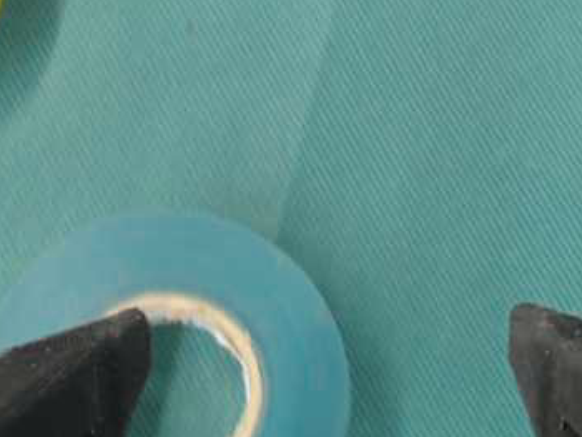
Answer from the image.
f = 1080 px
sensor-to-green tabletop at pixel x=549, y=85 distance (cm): 24.2
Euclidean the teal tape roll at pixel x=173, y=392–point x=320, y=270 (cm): 4.0
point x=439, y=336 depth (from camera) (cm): 22.9
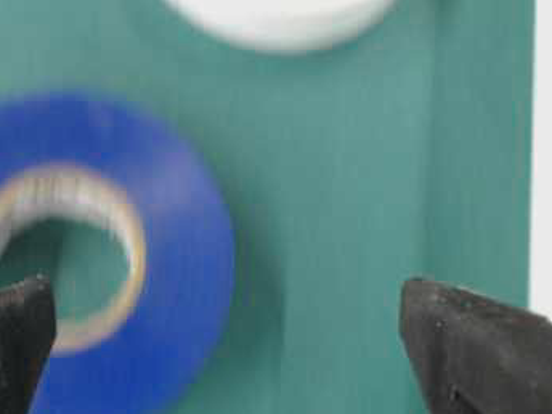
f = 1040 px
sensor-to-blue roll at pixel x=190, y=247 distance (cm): 22.3
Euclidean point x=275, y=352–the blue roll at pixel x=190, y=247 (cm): 3.4
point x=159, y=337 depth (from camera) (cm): 21.5
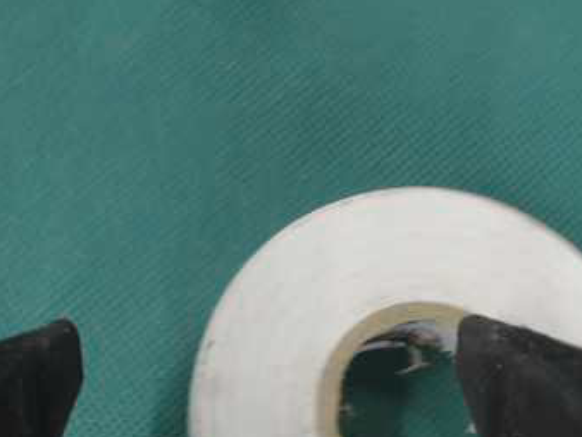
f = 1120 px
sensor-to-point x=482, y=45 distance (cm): 21.6
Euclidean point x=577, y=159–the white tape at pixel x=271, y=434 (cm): 8.3
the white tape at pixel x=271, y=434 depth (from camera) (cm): 16.9
